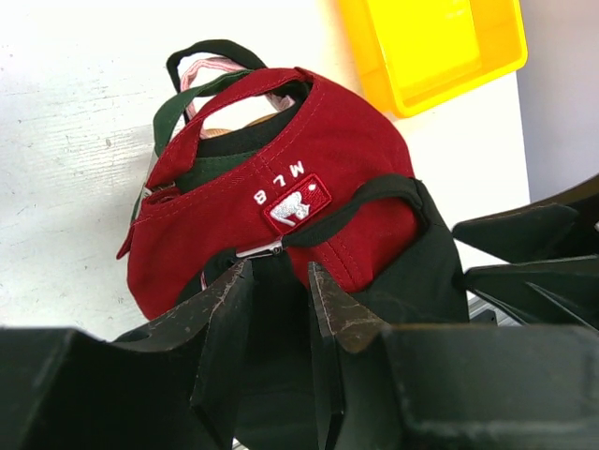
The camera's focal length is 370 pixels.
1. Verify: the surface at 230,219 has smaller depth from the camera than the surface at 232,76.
Yes.
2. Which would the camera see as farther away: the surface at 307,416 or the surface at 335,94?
The surface at 335,94.
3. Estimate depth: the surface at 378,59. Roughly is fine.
0.40 m.
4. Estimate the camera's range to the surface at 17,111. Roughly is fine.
0.31 m.
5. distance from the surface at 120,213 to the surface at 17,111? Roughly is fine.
0.12 m.
